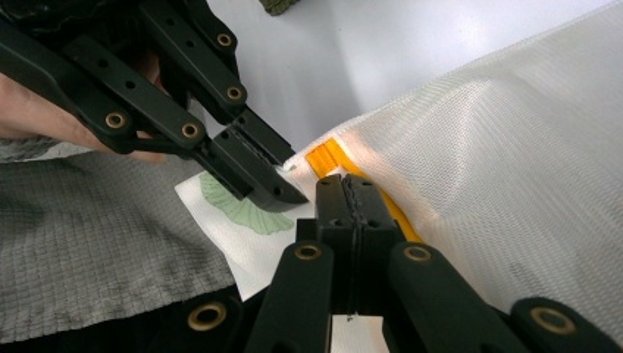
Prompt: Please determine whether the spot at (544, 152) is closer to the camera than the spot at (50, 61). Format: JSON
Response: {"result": false}

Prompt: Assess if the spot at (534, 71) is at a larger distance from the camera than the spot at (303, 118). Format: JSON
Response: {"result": false}

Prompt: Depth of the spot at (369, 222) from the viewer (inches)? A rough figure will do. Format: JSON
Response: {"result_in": 3}

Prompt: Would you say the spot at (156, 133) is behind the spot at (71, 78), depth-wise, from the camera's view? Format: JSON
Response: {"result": true}

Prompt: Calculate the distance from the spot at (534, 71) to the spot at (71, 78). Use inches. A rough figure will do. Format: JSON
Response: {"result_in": 7}

